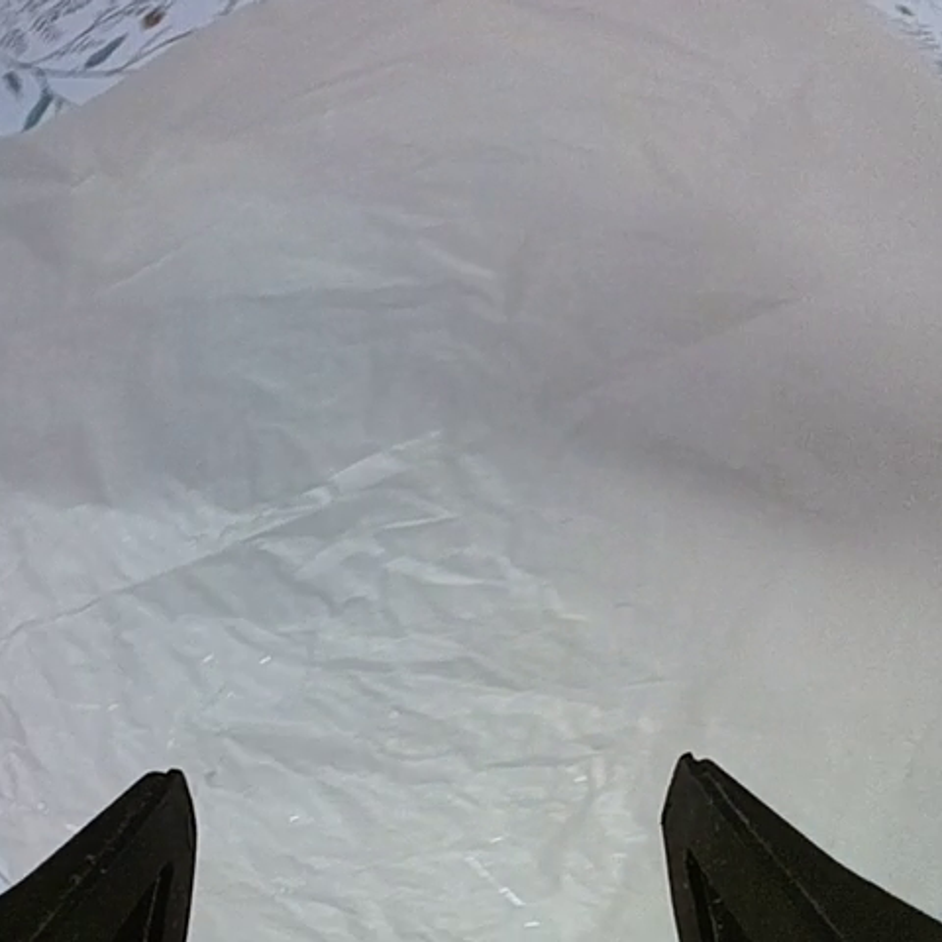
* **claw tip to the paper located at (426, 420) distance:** 0.165 meters
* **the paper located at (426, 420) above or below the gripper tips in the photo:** above
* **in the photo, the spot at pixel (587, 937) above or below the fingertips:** below
